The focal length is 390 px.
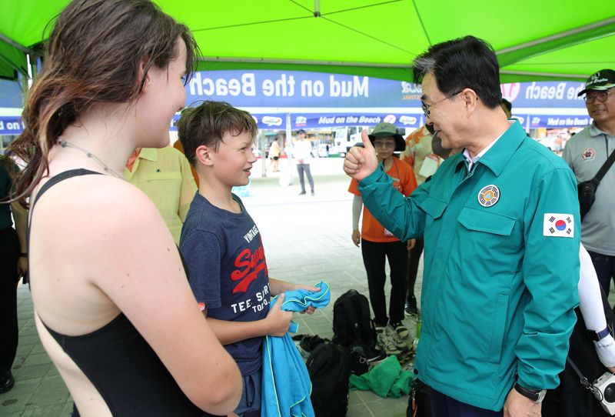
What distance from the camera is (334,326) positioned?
3.31m

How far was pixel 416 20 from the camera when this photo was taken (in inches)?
146

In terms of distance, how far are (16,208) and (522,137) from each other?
3436 mm

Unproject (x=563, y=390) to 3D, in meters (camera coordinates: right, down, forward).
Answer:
(1.01, 0.72, 1.54)

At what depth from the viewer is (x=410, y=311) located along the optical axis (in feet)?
13.7

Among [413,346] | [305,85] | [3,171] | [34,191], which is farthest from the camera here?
[305,85]

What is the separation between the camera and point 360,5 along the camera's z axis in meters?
3.37

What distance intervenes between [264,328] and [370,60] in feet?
13.0

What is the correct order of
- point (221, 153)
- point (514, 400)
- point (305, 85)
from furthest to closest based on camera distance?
point (305, 85), point (221, 153), point (514, 400)

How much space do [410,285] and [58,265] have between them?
159 inches

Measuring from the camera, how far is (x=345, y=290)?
4688 millimetres

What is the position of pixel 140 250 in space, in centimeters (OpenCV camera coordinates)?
(-28, 7, 65)

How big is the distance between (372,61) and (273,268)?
3018 millimetres

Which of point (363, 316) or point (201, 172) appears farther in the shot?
point (363, 316)

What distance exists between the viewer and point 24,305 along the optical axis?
4551 millimetres

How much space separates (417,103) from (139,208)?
467cm

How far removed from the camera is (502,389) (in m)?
1.36

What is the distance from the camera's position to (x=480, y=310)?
136cm

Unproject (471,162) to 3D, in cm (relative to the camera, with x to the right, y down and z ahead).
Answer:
(63, -18, 151)

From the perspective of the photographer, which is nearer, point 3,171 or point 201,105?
point 201,105

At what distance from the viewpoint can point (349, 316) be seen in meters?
3.21

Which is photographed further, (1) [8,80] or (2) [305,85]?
(2) [305,85]

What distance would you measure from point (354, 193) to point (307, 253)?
97.6 inches
